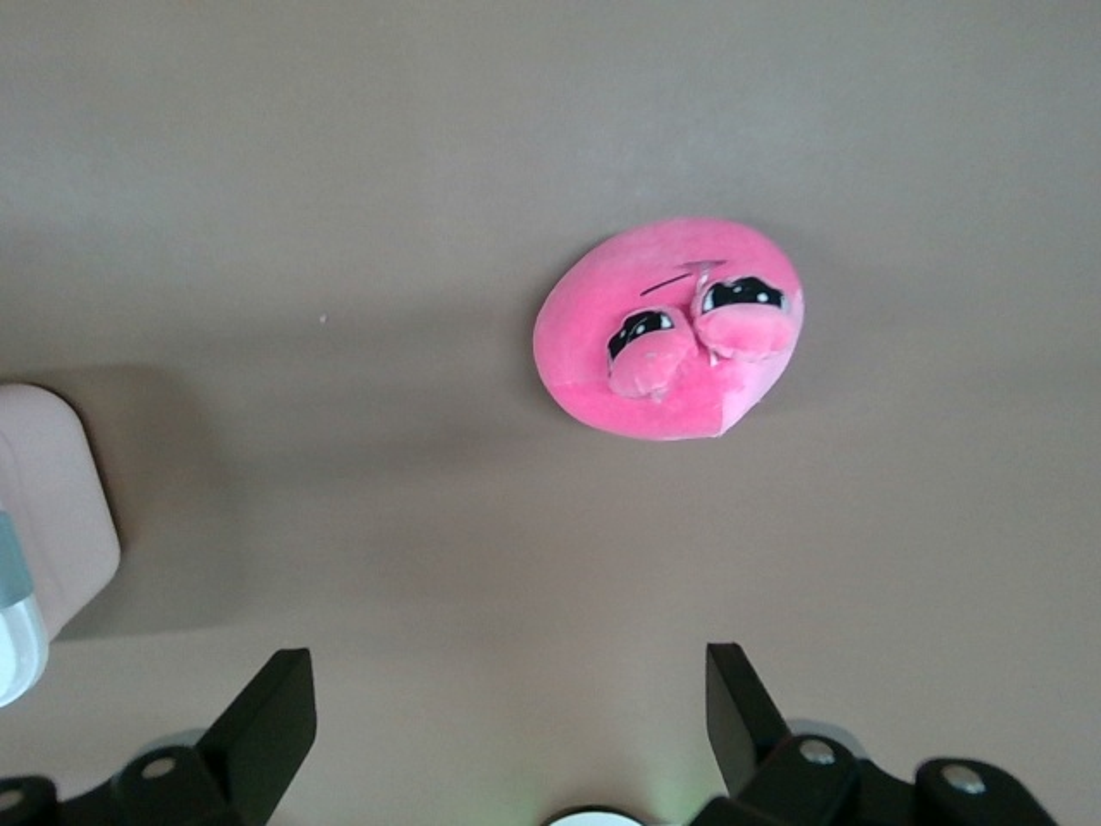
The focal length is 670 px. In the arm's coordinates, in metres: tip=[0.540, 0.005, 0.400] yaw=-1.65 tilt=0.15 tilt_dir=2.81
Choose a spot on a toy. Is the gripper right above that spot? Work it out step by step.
Toy: pixel (670, 336)
Where the gripper would land: (551, 382)
Offset right in the image ≈ 0.069 m
Offset up in the image ≈ 0.047 m
Image right, in the arm's axes = (cos(yaw), sin(yaw)) = (cos(-1.65), sin(-1.65)) = (-0.079, -0.997)
Image up, in the arm's axes = (-sin(yaw), cos(yaw)) = (0.997, -0.079)
Move = offset right × image right + offset up × image up = 0.069 × (-0.079, -0.997) + 0.047 × (0.997, -0.079) = (0.041, -0.073) m
New position = tip + move = (0.540, 0.005) + (0.041, -0.073) = (0.581, -0.068) m
Distance to move = √(0.041² + (-0.073)²) = 0.084 m
Lined up (within 0.02 m)? 0.084 ≥ 0.02, so no
